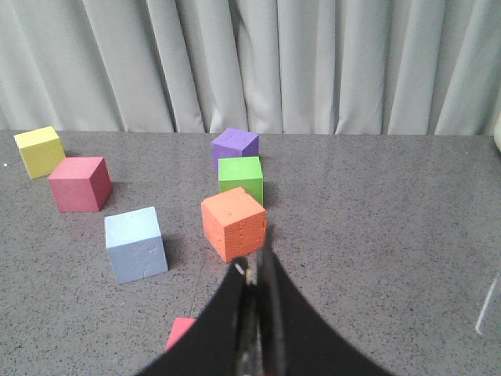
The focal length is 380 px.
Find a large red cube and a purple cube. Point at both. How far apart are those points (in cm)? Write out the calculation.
Large red cube: at (81, 182), depth ≈ 54.4 cm
Purple cube: at (233, 142), depth ≈ 62.0 cm
Gap across the image ≈ 22.0 cm
Depth gap = 62.0 - 54.4 = 7.6 cm
Total distance = √(gap across the image² + depth gap²) = √(22.0² + 7.6²) = 23.3 cm
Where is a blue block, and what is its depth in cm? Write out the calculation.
Location: (135, 246)
Opposite edges: (126, 212), (142, 277)
Span in pixels = √((142 - 126)² + (277 - 212)²) = 67 px
Physical span ≈ 8.0 cm
Distance from the camera = focal length · physical span / span in pixels = 380 · 8.0 / 67 = 45.4 cm
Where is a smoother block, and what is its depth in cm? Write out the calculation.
Location: (233, 217)
Opposite edges: (222, 192), (248, 252)
Span in pixels = √((248 - 222)² + (252 - 192)²) = 65 px
Physical span ≈ 8.3 cm
Distance from the camera = focal length · physical span / span in pixels = 380 · 8.3 / 65 = 48.5 cm
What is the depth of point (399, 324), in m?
0.402
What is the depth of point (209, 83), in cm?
73.5
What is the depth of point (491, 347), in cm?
37.7
